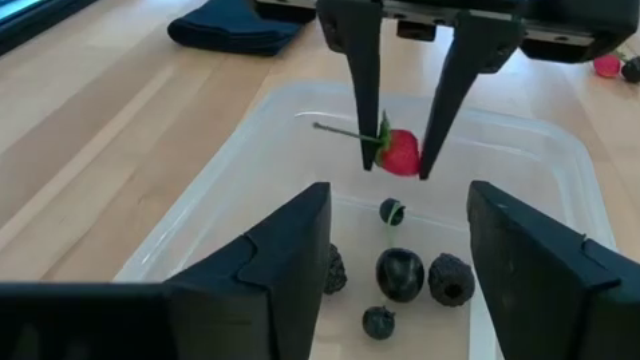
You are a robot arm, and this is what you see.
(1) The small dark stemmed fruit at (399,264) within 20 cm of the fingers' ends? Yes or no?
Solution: Yes.
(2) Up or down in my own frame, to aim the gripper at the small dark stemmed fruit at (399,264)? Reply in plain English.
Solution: To aim directly at the small dark stemmed fruit at (399,264), the end effector must shift, in its own frame, down.
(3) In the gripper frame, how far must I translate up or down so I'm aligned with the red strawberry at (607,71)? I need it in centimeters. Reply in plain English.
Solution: The up/down offset of the red strawberry at (607,71) from the tool axis, in the gripper frame, is 4.0 cm down.
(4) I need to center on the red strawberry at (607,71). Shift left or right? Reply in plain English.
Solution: Horizontally, the red strawberry at (607,71) is offset from the gripper to the right.
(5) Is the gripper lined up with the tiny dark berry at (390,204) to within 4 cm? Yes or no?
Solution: No.
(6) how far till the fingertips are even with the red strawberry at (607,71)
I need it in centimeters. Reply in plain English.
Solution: Along the gripper's pointing direction, the red strawberry at (607,71) lies ahead of the fingertips by 33.8 cm.
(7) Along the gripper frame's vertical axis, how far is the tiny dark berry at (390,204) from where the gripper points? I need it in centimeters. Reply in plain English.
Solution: For the arm to point straight at the tiny dark berry at (390,204), its up/down shift in the end effector's frame is 7.9 cm down.
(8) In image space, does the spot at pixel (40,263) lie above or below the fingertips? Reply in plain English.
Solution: In the frame, the spot at pixel (40,263) is below the fingertips.
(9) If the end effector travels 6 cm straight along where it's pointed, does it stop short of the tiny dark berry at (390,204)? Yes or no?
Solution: Yes.
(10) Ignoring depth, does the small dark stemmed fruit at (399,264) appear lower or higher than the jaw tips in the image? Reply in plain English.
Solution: The small dark stemmed fruit at (399,264) is lower in the image.
